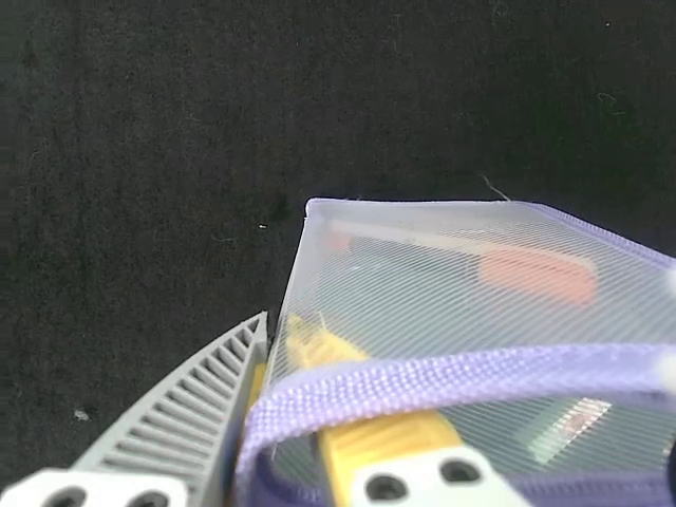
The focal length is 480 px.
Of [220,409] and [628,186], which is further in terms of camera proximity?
[628,186]

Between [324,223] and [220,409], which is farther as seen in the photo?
[324,223]

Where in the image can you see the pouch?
[444,317]

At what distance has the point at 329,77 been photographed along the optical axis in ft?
0.997

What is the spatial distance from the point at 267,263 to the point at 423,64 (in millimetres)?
161

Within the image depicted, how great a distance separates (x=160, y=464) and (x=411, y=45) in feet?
0.955

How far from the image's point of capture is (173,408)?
0.320ft

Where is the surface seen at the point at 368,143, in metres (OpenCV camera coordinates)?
(0.019, -0.069, 0.301)

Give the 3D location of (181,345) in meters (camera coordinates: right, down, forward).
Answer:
(-0.094, 0.057, 0.287)

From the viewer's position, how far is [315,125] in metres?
0.300

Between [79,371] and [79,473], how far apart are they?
240mm

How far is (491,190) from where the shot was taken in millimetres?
297

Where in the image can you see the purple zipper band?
(454, 376)

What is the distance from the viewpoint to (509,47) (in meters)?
0.309

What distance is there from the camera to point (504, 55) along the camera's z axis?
30.8 centimetres

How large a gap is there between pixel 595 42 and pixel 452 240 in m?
0.179

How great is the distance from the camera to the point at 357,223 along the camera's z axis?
0.881 ft

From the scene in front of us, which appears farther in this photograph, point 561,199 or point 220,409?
point 561,199

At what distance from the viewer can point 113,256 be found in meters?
0.288

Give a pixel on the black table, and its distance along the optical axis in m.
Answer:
[160,157], 0.293 m
